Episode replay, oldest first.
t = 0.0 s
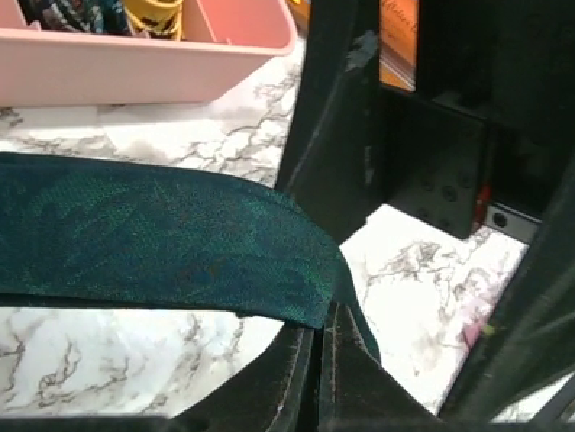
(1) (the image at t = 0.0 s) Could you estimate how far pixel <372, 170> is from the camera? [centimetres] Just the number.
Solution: 20.5
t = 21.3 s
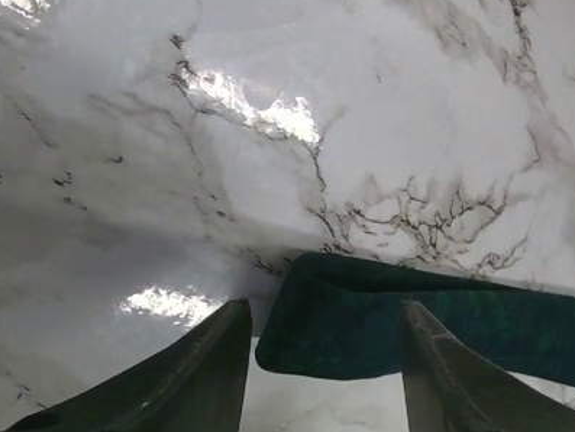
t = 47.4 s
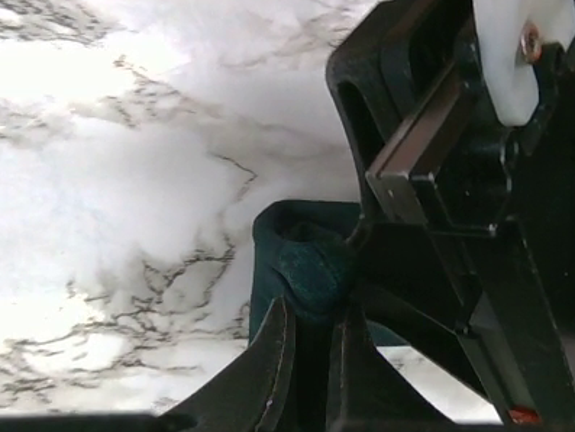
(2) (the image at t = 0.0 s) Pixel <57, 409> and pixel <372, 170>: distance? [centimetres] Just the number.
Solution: 20.8
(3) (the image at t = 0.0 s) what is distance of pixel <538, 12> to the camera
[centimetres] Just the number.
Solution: 14.3
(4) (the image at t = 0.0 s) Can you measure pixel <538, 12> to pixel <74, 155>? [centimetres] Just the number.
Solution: 29.0
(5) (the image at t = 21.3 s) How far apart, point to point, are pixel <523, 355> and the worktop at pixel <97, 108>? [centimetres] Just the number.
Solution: 20.5
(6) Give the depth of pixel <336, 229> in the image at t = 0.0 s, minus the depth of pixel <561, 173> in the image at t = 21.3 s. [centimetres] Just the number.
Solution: -4.3
